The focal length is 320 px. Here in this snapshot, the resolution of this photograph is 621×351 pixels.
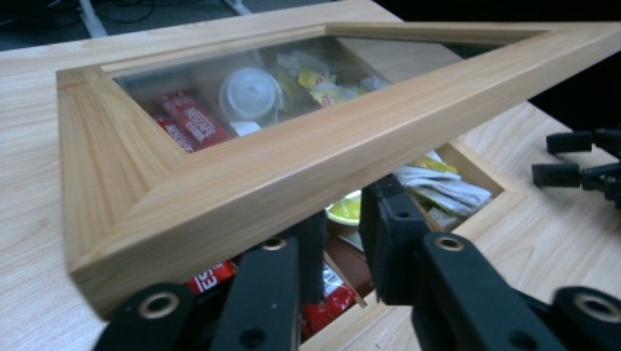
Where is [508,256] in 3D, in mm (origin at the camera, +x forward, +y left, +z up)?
(273, -172, -70)

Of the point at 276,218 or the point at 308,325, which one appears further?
the point at 308,325

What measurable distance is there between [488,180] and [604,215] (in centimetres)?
20.6

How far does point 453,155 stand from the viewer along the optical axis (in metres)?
0.24

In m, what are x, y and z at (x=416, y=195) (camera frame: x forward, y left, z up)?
(0.206, -0.069, -0.013)

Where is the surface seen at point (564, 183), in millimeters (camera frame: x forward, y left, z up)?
(312, -251, -8)

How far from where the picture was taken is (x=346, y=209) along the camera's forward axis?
175 millimetres

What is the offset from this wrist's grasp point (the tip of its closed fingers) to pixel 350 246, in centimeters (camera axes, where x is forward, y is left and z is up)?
(7.6, -1.4, -3.5)

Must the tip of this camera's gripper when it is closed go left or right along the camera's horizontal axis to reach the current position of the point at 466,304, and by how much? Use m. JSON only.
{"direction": "right", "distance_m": 0.016}

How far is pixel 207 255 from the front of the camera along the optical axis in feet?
0.22

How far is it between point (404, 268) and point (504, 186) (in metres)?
0.18

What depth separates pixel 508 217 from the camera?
0.30 m

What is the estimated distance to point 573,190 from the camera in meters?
0.34

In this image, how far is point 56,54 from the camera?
1.134 ft

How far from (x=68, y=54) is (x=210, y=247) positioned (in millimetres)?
405

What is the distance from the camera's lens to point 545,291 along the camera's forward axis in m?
0.26

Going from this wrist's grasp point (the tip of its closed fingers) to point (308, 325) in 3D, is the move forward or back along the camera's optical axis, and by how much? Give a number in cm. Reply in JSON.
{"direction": "forward", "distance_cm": 3.9}

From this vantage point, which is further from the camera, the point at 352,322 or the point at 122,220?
the point at 352,322

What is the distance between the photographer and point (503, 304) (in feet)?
0.17

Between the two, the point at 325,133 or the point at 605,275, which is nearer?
the point at 325,133

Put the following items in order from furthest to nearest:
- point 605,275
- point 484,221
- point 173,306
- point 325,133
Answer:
point 605,275 → point 484,221 → point 325,133 → point 173,306

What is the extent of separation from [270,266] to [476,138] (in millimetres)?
374

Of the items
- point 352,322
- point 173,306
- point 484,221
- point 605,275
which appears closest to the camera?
point 173,306

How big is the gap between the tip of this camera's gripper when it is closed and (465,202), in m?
0.13

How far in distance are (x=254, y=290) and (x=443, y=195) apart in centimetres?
17.7

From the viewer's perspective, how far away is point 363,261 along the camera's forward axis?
18.6cm
